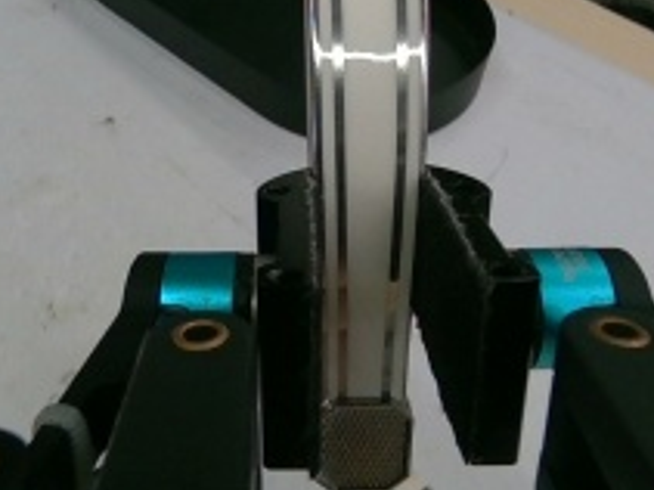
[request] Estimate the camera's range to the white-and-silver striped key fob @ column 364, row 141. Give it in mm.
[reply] ~91 millimetres
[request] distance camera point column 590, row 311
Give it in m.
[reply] ~0.073 metres
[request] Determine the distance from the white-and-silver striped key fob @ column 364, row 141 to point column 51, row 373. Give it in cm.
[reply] ~21.6 centimetres
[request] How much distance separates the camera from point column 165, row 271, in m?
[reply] ~0.084 metres
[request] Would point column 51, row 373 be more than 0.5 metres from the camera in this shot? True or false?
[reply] false
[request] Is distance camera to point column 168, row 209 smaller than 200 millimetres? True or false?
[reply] false
